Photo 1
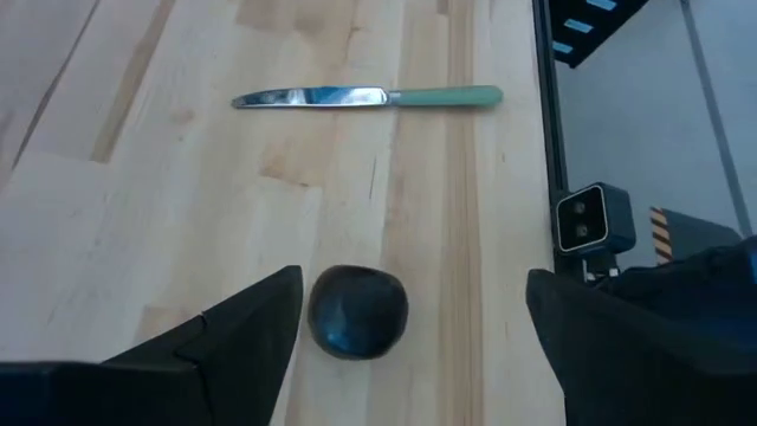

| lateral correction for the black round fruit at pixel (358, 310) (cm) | 2.2 to the left |
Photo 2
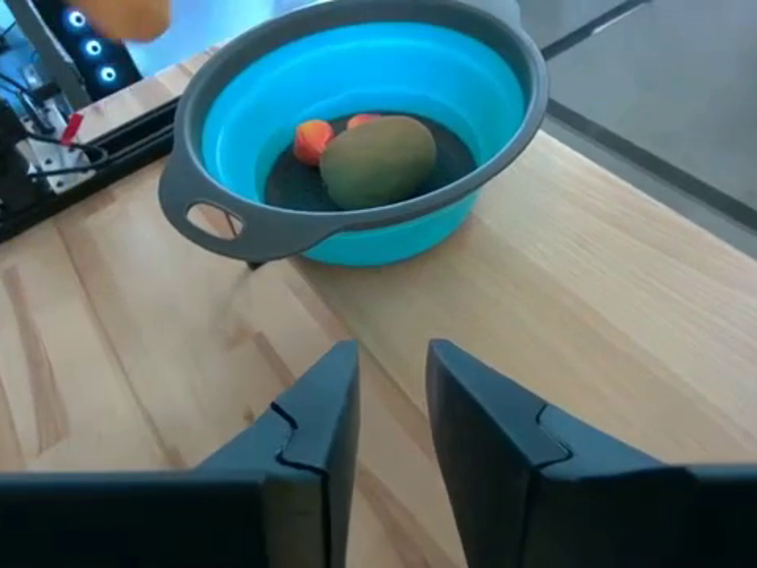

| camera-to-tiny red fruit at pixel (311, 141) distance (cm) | 33.7 |
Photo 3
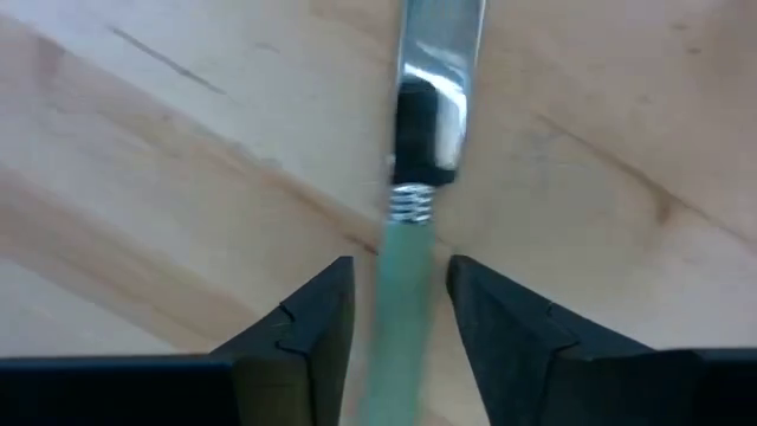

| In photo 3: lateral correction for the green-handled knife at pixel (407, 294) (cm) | 0.3 to the left |
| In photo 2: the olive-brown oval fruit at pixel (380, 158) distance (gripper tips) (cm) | 19.9 |
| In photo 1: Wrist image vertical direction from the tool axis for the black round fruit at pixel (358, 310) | down |
